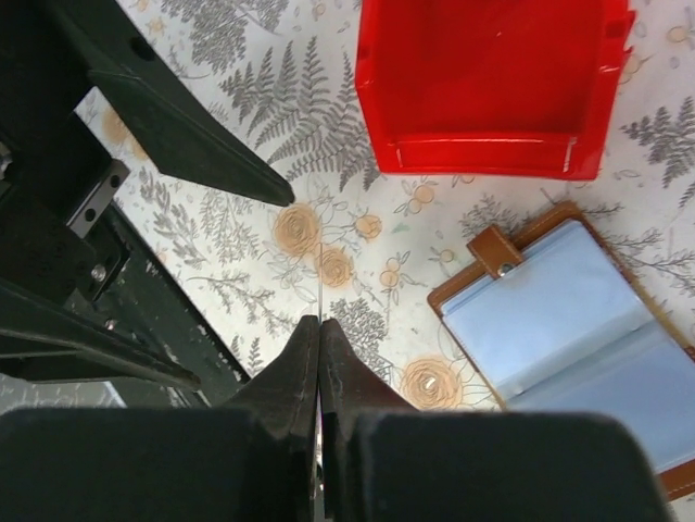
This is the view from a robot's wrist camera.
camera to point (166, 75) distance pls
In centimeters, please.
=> I'd say 17.5 cm.
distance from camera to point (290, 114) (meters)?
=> 0.349 m, roughly.
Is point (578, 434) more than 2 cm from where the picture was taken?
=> Yes.
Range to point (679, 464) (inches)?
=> Point (679, 464) sits about 8.9 in away.
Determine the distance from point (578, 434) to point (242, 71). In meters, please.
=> 0.382 m or so.
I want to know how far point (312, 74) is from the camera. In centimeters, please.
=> Around 34.1 cm.
